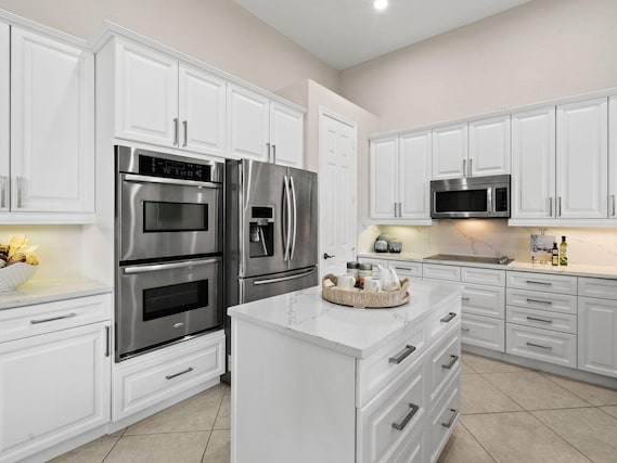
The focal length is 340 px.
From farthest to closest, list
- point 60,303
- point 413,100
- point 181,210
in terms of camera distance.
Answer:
point 413,100 > point 181,210 > point 60,303

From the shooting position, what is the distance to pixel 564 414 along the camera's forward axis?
7.60 ft

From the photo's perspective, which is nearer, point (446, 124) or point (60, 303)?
point (60, 303)

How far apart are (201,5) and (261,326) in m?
3.16

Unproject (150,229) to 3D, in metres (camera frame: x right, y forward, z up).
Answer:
(-1.03, 2.23, 0.01)

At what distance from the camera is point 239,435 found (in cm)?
147

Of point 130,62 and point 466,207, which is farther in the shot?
point 466,207

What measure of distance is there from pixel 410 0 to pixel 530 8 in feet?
4.01

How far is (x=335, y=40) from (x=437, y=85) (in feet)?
4.47

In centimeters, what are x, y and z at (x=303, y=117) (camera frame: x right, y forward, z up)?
(-5, 341, 114)

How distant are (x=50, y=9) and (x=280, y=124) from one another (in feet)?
5.84

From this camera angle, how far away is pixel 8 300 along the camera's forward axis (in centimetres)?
172

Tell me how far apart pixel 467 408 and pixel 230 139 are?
2661mm

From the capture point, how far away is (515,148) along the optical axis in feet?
10.6

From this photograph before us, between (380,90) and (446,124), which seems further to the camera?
(380,90)

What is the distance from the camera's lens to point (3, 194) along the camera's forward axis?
6.34ft

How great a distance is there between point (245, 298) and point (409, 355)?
158 cm

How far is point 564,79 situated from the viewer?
10.8 feet

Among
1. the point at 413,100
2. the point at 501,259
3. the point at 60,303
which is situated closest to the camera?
the point at 60,303

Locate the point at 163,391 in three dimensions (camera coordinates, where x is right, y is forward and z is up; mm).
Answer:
(-984, 2321, -1088)

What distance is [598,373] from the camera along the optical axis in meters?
2.69

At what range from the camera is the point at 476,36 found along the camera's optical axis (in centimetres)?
381

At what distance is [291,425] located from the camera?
4.15 feet
